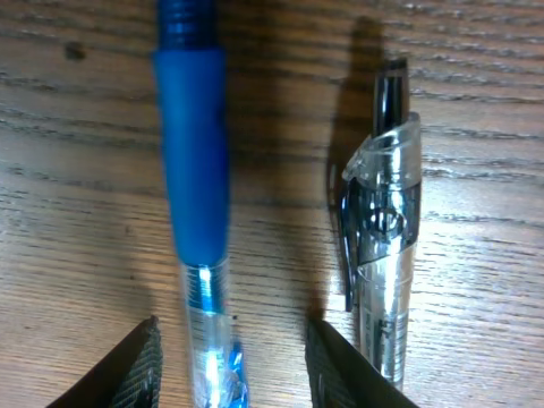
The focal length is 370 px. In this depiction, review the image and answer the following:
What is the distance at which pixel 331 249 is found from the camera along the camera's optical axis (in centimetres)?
8.7

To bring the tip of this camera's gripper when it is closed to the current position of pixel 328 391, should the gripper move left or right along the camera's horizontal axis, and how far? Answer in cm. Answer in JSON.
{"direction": "right", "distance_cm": 2.1}

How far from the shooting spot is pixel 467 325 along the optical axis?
10.0 centimetres

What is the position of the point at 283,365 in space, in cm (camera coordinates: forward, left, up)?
(10.8, -0.3, -4.7)

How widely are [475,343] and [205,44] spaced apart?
0.10 meters

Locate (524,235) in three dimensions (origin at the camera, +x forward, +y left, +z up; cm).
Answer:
(8.6, -5.5, -0.7)

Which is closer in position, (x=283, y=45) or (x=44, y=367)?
(x=283, y=45)

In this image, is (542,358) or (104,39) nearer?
(104,39)

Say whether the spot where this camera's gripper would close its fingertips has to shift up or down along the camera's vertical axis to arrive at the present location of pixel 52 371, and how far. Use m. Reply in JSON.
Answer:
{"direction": "down", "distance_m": 0.019}

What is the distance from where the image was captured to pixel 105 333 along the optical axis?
0.333ft

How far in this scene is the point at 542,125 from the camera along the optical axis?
73 millimetres

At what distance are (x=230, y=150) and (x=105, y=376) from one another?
0.156 ft

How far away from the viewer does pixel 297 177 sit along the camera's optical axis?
0.08 meters

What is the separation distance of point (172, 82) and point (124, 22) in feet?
0.05

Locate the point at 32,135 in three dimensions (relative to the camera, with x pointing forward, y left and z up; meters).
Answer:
(0.072, 0.050, 0.014)

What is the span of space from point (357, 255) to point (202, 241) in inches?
1.28

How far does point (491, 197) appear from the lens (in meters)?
0.08

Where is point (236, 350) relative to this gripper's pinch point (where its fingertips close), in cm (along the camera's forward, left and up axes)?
(1.0, 0.1, -0.7)

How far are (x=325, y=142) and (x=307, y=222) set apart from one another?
0.02m

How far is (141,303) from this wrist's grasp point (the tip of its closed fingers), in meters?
0.03

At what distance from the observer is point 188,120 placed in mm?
63

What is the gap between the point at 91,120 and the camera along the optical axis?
2.77 inches

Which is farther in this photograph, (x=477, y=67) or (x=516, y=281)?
(x=516, y=281)

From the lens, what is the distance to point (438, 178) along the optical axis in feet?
0.26

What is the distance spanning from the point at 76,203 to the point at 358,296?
0.07m
